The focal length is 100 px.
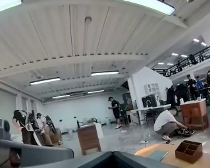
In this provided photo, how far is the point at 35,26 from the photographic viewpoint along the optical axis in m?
1.75

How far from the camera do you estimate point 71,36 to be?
2.29 metres

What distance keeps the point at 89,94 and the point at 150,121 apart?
336.1 centimetres

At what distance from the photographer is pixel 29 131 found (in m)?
2.13

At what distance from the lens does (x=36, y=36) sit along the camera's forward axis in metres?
1.97

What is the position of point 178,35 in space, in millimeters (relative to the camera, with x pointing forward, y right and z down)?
(2237, 1946, -1420)

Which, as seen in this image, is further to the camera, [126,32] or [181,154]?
[126,32]

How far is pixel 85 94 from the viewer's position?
5218mm

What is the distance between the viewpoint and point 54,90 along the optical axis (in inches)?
193.45

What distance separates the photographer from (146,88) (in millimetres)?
5143

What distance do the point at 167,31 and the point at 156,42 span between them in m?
0.52

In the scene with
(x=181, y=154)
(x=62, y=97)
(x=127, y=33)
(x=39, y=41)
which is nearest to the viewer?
(x=181, y=154)

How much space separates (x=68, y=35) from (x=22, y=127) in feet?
8.42

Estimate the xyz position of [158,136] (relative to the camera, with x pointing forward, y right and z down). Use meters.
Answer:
(2.223, 1.459, 1.382)

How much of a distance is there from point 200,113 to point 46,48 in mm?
4142

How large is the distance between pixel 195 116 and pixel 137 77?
3649 mm

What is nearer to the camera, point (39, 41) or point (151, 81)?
point (39, 41)

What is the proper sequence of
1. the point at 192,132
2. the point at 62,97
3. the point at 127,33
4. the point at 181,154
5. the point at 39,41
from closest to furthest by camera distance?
1. the point at 181,154
2. the point at 192,132
3. the point at 39,41
4. the point at 127,33
5. the point at 62,97

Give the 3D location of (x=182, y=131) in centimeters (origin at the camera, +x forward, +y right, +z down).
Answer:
(174.5, 183.7, 106.7)

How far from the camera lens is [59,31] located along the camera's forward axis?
2081 millimetres

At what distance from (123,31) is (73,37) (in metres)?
1.23

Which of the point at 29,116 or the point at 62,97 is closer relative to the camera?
the point at 29,116

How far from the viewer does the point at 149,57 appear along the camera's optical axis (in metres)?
3.54
